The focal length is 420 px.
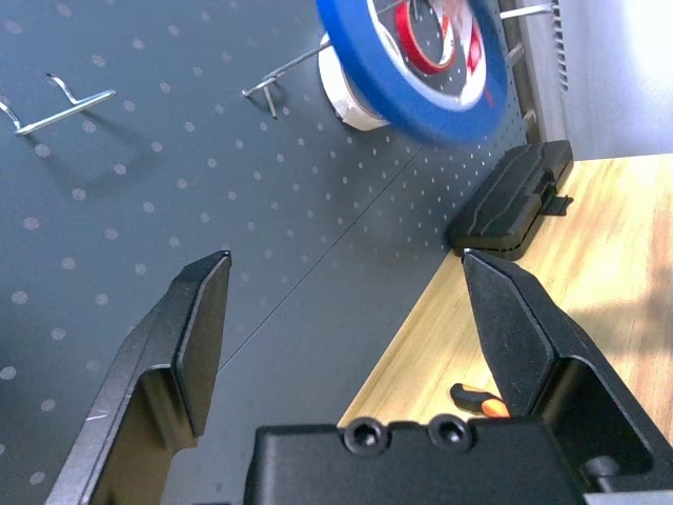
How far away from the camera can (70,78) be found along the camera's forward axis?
0.20m

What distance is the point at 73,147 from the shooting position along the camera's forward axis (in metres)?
0.20

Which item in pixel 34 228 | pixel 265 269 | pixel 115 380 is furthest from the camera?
pixel 265 269

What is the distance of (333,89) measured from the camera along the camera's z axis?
33.0 cm

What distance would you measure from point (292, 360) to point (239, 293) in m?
0.07

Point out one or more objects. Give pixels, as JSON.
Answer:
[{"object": "black case", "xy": [510, 201]}]

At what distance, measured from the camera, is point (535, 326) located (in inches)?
3.46

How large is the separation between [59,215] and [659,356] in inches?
16.04

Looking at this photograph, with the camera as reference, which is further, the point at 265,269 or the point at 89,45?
the point at 265,269

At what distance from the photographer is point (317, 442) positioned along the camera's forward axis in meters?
0.06

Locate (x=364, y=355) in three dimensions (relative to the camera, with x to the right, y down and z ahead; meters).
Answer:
(0.026, 0.092, 0.379)

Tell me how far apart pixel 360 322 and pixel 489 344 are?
0.27 metres

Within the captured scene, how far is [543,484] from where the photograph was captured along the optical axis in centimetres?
5.5

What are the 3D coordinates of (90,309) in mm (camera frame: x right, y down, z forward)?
(-119, 27, 201)

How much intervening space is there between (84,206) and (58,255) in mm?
26

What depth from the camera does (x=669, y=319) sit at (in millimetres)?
334

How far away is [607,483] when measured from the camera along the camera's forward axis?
6.2 centimetres

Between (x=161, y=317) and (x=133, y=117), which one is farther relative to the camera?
(x=133, y=117)
